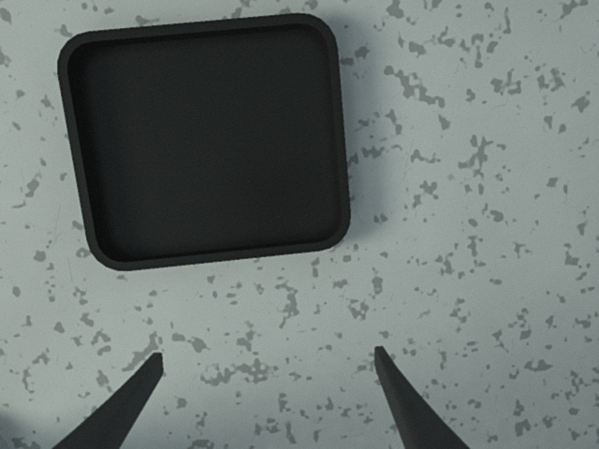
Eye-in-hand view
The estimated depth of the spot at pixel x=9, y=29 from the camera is 27.2 cm.
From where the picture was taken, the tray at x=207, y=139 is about 28.4 cm away.
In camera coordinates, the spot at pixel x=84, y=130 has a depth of 27.7 cm.
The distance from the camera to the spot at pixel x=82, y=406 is 31.1 cm.
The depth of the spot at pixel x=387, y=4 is 28.0 cm.
